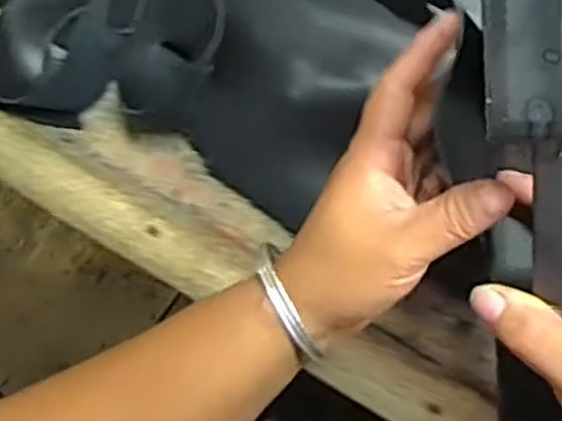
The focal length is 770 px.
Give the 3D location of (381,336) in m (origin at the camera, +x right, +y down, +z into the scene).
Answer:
(0.063, 0.077, 0.478)

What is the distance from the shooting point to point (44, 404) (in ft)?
1.242

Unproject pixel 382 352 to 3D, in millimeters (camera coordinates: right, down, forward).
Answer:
(62, 86, 471)

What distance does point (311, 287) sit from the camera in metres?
0.356

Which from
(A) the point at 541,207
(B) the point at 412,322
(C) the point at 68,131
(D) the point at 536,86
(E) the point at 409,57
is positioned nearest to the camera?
(D) the point at 536,86

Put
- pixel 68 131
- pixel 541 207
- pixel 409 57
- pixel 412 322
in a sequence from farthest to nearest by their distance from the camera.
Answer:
pixel 68 131 > pixel 412 322 > pixel 409 57 > pixel 541 207

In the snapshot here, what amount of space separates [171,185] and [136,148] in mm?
37

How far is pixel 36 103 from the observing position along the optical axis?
0.515 metres

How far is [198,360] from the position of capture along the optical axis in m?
0.362

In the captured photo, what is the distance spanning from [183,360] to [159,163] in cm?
19.8

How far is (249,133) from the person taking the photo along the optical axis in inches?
20.19

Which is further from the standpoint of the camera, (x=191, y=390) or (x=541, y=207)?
(x=191, y=390)

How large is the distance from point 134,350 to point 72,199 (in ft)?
0.520

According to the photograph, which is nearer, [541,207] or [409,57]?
[541,207]

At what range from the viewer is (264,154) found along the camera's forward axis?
1.695 feet

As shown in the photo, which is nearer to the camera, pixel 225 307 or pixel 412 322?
pixel 225 307

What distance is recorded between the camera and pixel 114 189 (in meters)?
0.514

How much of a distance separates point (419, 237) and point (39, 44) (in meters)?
0.342

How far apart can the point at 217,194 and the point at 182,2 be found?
0.135 meters

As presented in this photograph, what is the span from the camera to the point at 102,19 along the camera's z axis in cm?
55.5

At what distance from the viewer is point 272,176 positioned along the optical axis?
0.519 m

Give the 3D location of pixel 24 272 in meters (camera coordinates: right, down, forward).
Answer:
(-0.442, 0.105, 1.415)
